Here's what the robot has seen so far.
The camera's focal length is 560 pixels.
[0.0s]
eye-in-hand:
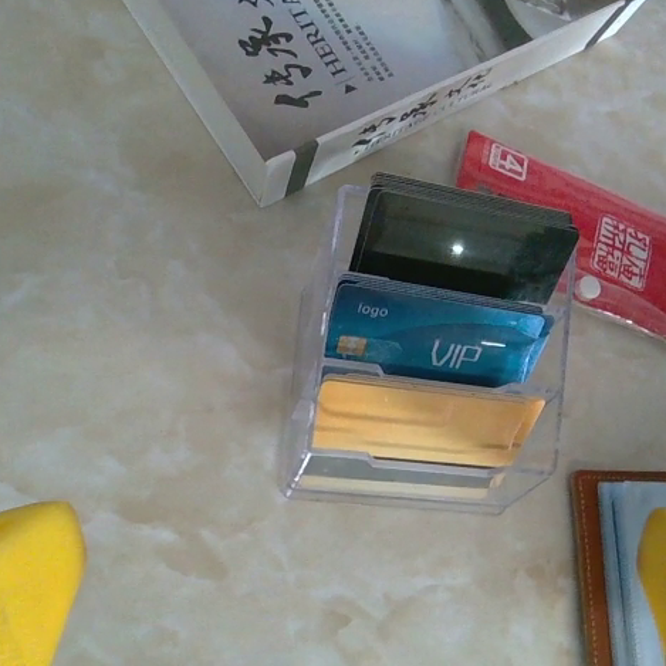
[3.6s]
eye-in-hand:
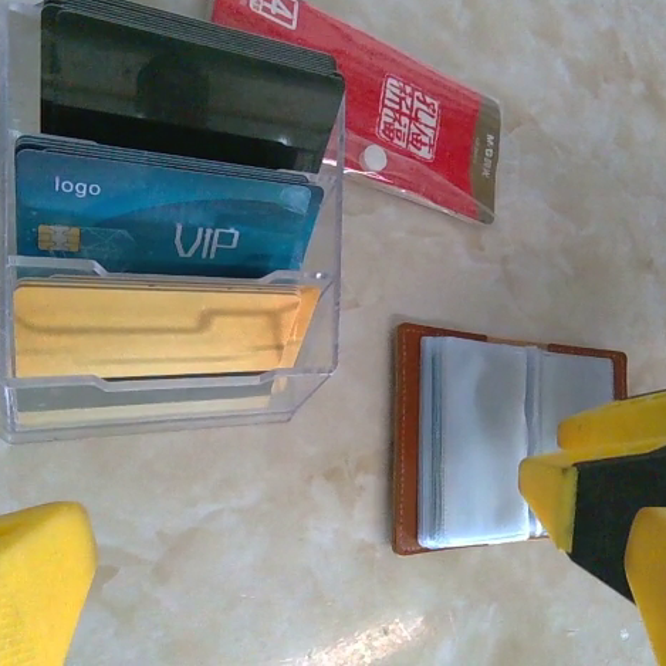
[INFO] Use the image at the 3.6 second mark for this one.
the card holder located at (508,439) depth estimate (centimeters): 28
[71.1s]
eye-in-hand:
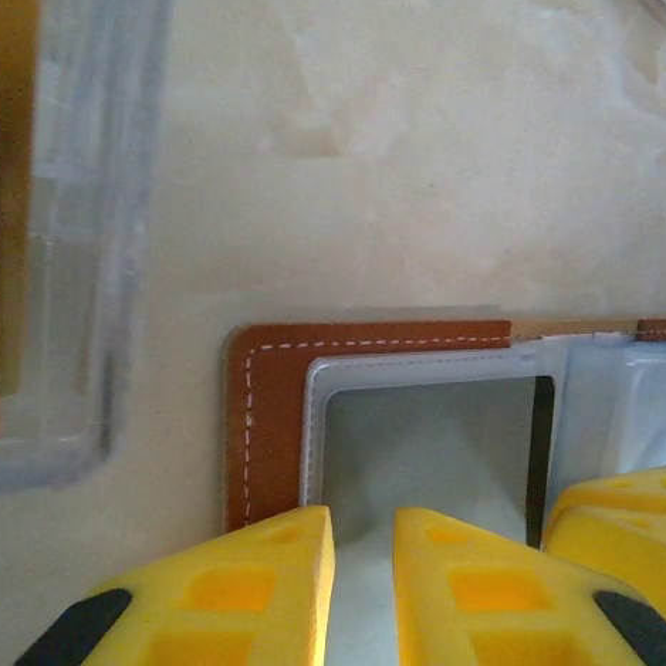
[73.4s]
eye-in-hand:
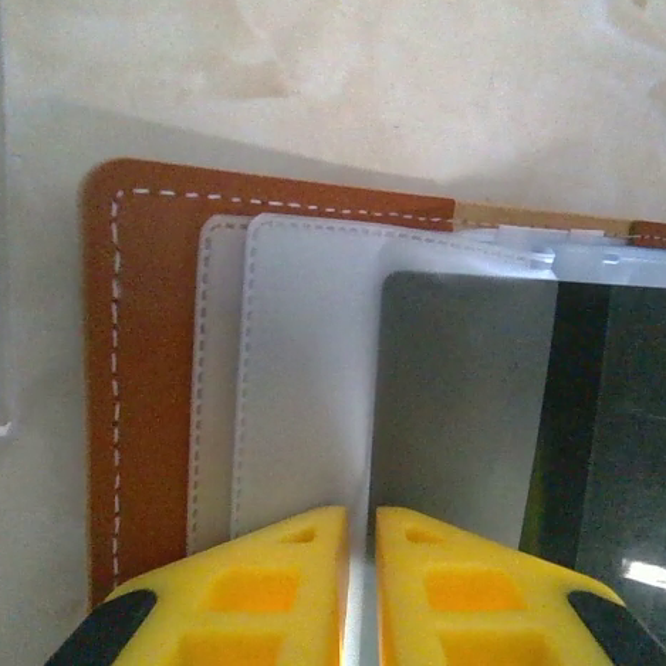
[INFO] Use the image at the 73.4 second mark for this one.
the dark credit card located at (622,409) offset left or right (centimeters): 5 right
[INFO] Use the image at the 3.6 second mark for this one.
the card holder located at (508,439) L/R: right
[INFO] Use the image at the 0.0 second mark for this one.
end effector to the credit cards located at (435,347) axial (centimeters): 13
